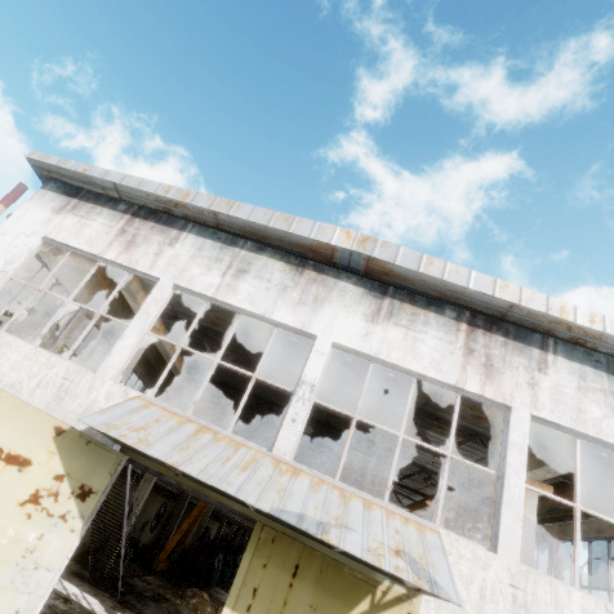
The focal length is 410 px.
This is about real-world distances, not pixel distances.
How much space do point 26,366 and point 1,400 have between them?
2739mm

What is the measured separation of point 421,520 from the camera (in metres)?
7.73

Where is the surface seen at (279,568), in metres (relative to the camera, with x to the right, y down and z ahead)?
(-0.49, 4.28, 7.27)

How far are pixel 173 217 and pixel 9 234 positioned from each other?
4402 millimetres

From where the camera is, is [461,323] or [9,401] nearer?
[9,401]

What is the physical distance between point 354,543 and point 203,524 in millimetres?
31691

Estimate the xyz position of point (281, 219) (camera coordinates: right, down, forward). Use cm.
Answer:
(-65, -222, 1017)

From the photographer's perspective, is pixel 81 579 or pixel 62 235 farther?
pixel 81 579

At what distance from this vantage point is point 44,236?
34.3ft

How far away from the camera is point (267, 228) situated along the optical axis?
10174mm

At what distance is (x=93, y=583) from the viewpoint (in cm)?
1585

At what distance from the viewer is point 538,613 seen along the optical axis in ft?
23.7

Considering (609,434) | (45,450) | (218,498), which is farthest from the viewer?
(609,434)

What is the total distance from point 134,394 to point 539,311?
28.5 feet

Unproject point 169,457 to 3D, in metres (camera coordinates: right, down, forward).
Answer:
(-2.18, 2.33, 6.59)

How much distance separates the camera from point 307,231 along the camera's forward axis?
1002 cm

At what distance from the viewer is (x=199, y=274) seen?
10029 millimetres

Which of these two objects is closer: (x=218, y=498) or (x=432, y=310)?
(x=218, y=498)

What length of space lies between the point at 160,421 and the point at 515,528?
21.2ft

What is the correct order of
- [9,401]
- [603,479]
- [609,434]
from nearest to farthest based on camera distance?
[9,401] < [609,434] < [603,479]

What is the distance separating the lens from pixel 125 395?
8.50 metres

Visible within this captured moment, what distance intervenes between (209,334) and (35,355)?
30.1 feet

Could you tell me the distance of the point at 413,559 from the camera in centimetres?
644
